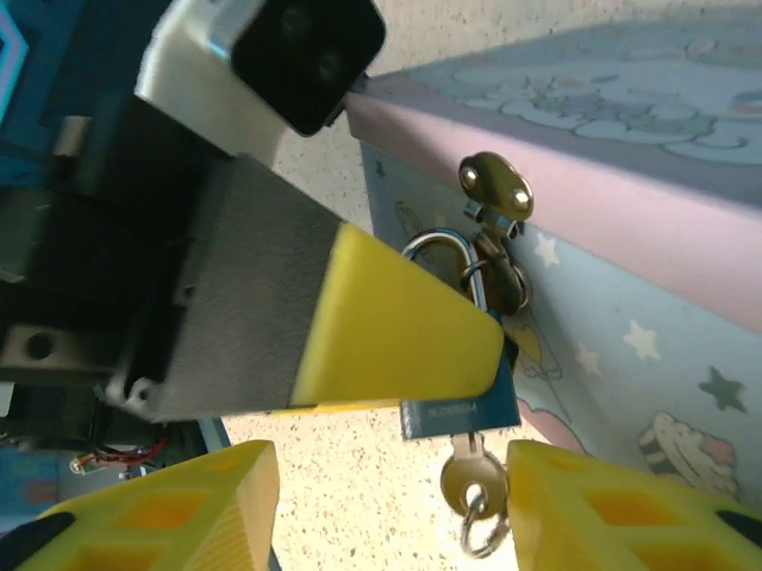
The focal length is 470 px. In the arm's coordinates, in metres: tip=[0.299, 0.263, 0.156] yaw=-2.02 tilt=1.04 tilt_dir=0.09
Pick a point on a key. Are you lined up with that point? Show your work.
Key: at (472, 466)
Going straight down, the gripper lands at: (433, 463)
Error right in the picture ≈ 0.009 m
Error up in the picture ≈ -0.001 m
Picture right, in the arm's axes = (cos(yaw), sin(yaw)) = (cos(-2.02), sin(-2.02)) = (-0.434, -0.901)
Picture up, in the arm's axes = (-sin(yaw), cos(yaw)) = (0.901, -0.434)
Move = error right × picture right + error up × picture up = 0.009 × (-0.434, -0.901) + (-0.001) × (0.901, -0.434) = (-0.005, -0.008) m
Target = tip + move = (0.299, 0.263) + (-0.005, -0.008) = (0.294, 0.255) m
Distance to move = √((-0.005)² + (-0.008)²) = 0.009 m
Lined up (within 0.02 m)? 0.009 < 0.02, so yes
